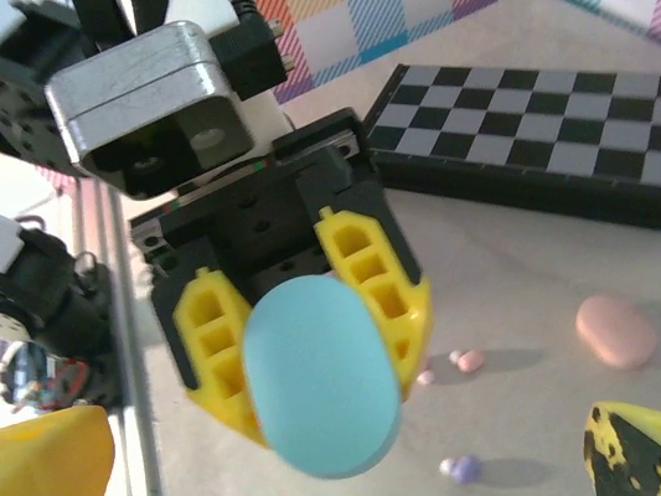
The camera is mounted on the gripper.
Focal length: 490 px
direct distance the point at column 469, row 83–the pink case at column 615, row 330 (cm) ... 33.6
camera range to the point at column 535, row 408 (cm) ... 37.2
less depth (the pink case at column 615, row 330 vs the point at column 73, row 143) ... point at column 73, row 143
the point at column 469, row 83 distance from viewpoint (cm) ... 57.4
